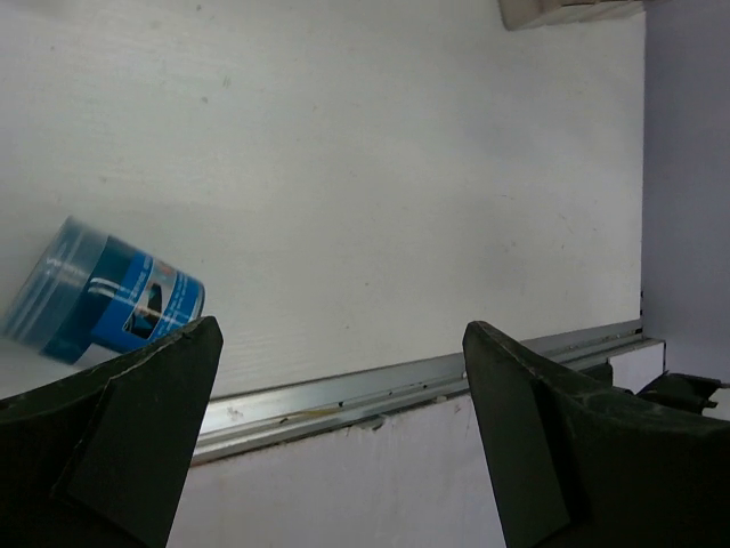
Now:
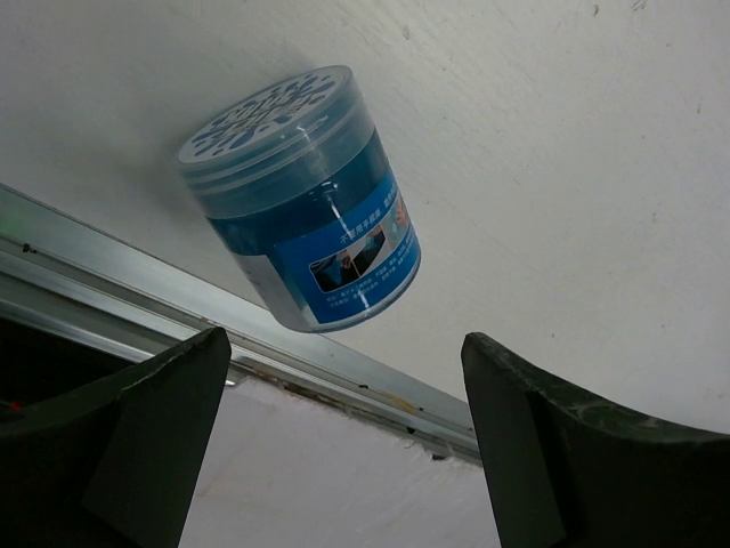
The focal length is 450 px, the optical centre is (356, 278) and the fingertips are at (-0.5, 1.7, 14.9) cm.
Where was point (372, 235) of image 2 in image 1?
[149, 288]
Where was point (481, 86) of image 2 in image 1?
[175, 176]
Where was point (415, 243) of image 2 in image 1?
[191, 280]
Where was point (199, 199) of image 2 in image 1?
[25, 342]
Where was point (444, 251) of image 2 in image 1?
[241, 285]
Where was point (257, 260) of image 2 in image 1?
[89, 353]
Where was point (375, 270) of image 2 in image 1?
[168, 305]
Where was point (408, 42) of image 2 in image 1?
[108, 183]
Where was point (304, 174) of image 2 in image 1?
[74, 280]
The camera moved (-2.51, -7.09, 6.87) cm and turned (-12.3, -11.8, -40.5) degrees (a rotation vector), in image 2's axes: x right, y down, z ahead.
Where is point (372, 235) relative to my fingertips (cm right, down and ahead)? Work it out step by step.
Same point in image 1: (149, 288)
Lens distortion: small
Without the rotation = (149, 288) rotated by (12.3, 11.8, 40.5) degrees = (313, 95)
Shift in y = 95 - 235 = -140 px
Pixels from centre = 95 - 278 = -183 px
Depth = (focal length × move down - pixels from centre × move ahead) / shift = (450 × (-7.09) - (-183) × 6.87) / (-140) = (-3190.5 - (-1257.21)) / (-140) = -1933.29 / (-140) = 13.8 cm
Right of the camera = (x - centre x) × depth / focal length = (372 - 356) × 13.8 / 450 = 0.5 cm
Down from the camera = (y - centre y) × depth / focal length = (235 - 278) × 13.8 / 450 = -1.3 cm
Offset = (right, down, depth) - fingertips = (0.5, -1.3, 13.8) - (-0.5, 1.7, 14.9) = (1.0, -3.0, -1.1) cm
Would closing now pinch that exact spot? no
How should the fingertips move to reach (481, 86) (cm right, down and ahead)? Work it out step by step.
Same point in image 1: (175, 176)
Lens distortion: small
Without the rotation = (175, 176) rotated by (12.3, 11.8, 40.5) degrees = (404, 12)
Shift in x = 404 - 481 = -77 px
Pixels from centre = 404 - 356 = 48 px
Depth = (focal length × move right - pixels from centre × move ahead) / shift = (450 × (-2.51) - 48 × 6.87) / (-77) = (-1129.5 - 329.76) / (-77) = -1459.26 / (-77) = 19.0 cm
Right of the camera ≈ 5.4 cm
Down from the camera ≈ -8.2 cm
Offset = (right, down, depth) - fingertips = (5.4, -8.2, 19.0) - (-0.5, 1.7, 14.9) = (5.9, -9.9, 4.1) cm
Would closing now pinch that exact spot? no
